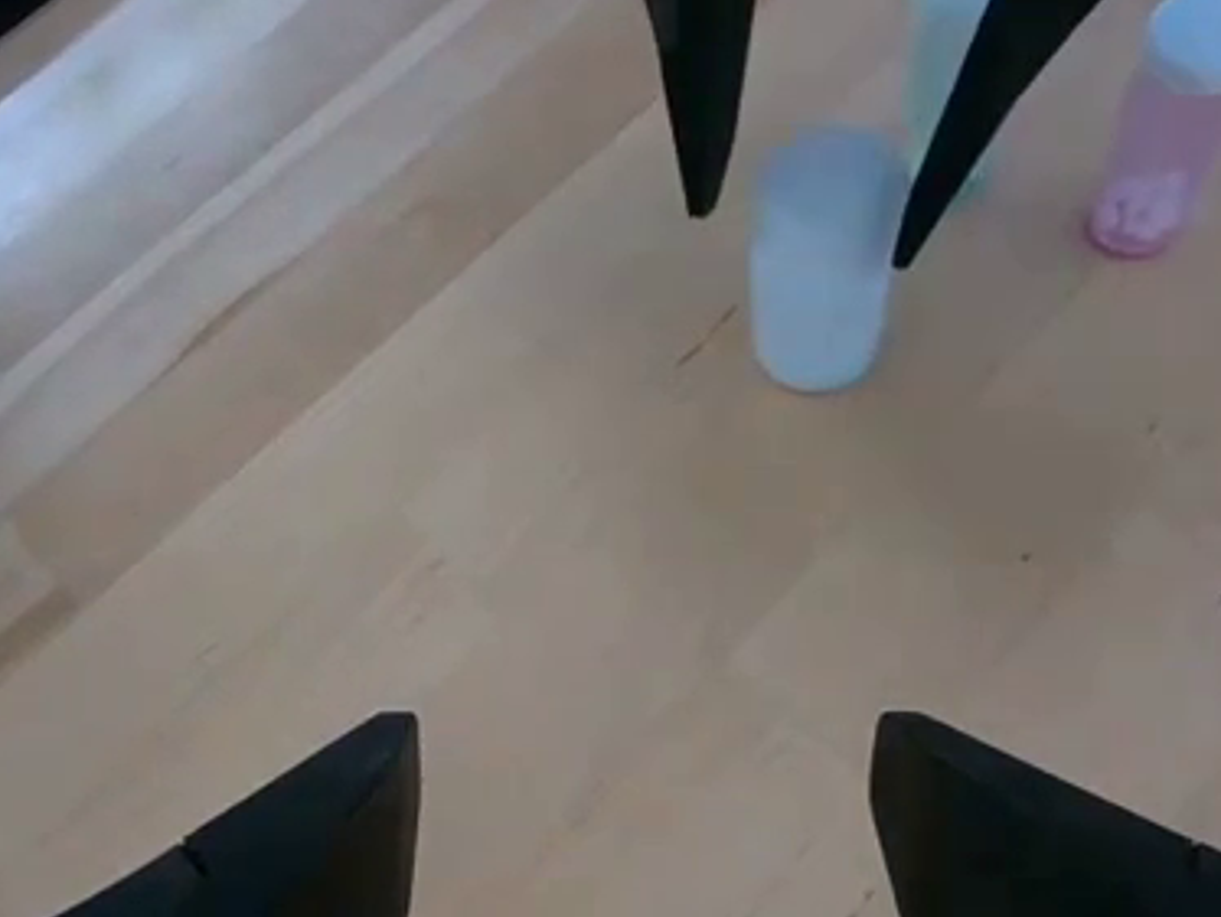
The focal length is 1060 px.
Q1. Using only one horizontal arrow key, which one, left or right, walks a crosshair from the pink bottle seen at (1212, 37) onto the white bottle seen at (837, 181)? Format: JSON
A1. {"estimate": "left"}

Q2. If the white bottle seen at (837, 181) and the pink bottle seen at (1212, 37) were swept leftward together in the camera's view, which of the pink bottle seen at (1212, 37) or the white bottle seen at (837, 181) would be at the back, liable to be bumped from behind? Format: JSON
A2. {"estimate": "the pink bottle"}

